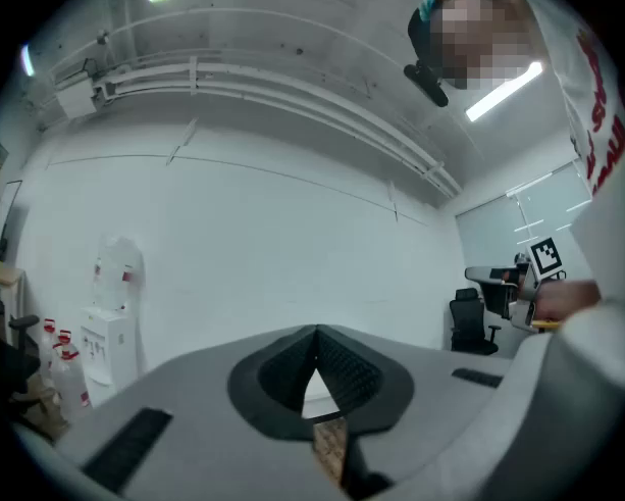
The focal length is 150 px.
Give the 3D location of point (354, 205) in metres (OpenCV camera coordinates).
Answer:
(0.375, -0.405, 1.328)

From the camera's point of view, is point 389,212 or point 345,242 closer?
point 345,242

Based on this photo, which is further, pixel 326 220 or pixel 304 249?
pixel 326 220

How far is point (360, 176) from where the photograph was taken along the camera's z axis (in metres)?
1.507

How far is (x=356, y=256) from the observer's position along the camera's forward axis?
120.2 centimetres

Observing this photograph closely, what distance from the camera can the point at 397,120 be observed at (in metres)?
1.268

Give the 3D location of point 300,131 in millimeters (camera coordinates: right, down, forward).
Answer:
(-125, -1226, 1347)

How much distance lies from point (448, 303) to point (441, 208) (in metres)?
1.481

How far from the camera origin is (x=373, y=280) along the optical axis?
3.989 ft

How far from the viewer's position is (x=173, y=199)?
2.511 ft

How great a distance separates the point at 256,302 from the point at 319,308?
1.347ft

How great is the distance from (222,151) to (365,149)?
1632mm

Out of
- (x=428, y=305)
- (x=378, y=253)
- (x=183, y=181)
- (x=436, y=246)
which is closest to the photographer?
(x=183, y=181)

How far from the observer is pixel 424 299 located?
144.2 centimetres

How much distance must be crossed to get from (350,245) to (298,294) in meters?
0.563

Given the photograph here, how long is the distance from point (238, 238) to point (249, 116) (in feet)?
4.155

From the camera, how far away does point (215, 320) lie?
732mm

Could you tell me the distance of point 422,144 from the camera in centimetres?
148.3

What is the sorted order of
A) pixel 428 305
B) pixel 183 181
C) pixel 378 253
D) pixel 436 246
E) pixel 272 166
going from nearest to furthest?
pixel 183 181 < pixel 272 166 < pixel 378 253 < pixel 428 305 < pixel 436 246

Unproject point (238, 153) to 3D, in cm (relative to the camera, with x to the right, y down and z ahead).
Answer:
(-57.6, -75.3, 101.1)

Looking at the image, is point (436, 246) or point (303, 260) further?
point (436, 246)

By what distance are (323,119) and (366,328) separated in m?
1.754

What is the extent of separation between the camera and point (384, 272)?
4.216 feet
